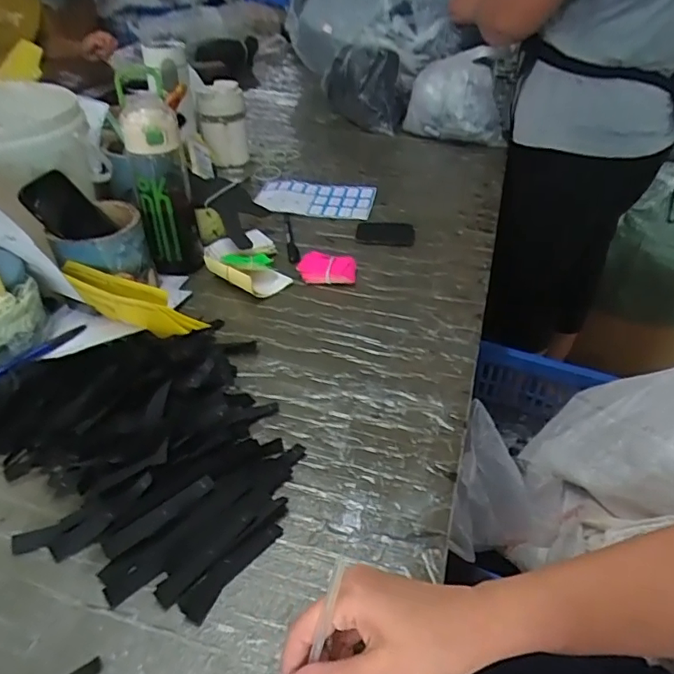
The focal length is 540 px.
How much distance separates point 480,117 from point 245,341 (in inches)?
28.84

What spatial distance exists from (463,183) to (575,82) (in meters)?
0.256

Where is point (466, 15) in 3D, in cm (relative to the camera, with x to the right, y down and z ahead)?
(27.3, -67.7, 114.1)

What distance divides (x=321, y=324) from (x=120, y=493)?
0.299 m

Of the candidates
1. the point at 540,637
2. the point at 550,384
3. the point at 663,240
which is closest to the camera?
the point at 540,637

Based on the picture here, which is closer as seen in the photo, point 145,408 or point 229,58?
point 145,408

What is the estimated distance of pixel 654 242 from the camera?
139.4cm

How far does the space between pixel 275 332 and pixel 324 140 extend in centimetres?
63.7

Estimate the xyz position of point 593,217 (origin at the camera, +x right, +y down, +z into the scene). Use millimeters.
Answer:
(583, -273, 1231)

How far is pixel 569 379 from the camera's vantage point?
861 millimetres

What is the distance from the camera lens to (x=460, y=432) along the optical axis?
1.692ft

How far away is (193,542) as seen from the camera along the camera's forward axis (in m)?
0.416

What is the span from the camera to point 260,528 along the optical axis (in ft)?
1.427

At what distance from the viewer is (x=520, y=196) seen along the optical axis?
113.3 cm

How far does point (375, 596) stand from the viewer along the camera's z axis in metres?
0.308

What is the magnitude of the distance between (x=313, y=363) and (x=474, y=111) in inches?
28.43

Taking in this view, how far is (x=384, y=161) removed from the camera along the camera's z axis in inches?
42.13

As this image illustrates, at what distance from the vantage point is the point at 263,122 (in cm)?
118.7

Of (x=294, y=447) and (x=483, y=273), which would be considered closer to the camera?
(x=294, y=447)

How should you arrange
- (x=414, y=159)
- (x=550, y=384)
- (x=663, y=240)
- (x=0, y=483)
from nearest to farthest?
(x=0, y=483) → (x=550, y=384) → (x=414, y=159) → (x=663, y=240)

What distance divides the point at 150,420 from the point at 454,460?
0.274 meters

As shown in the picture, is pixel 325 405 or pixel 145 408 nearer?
pixel 145 408

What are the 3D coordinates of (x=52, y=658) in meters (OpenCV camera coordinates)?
(-0.190, 0.214, 0.361)
